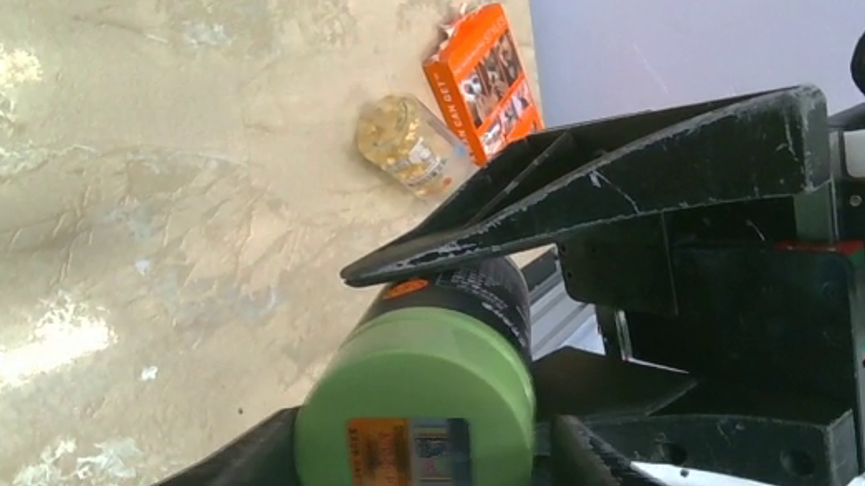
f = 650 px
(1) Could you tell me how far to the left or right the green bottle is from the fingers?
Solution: 0.2 centimetres to the left.
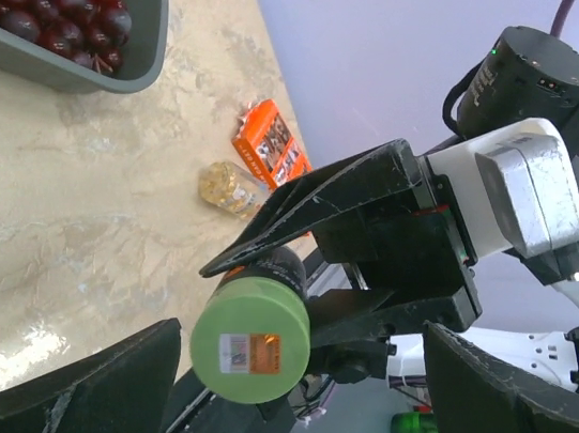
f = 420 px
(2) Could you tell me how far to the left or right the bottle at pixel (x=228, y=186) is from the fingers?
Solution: 9.0 centimetres to the left.
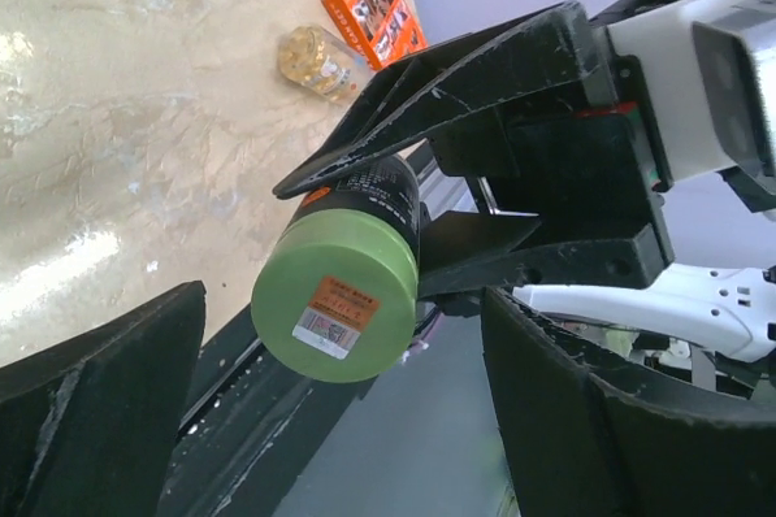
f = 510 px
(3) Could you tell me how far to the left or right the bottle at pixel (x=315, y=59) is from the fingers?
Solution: 3.3 centimetres to the left.
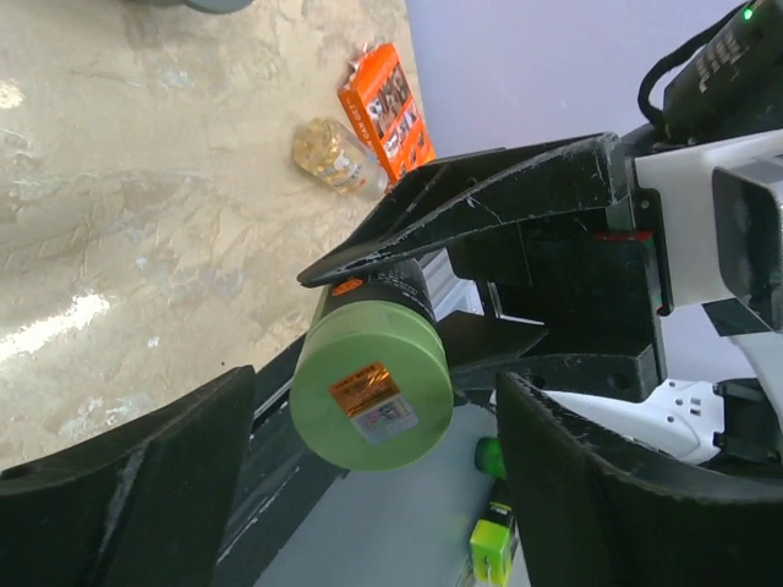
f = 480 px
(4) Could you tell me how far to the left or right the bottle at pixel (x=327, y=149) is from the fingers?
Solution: 5.1 centimetres to the left.
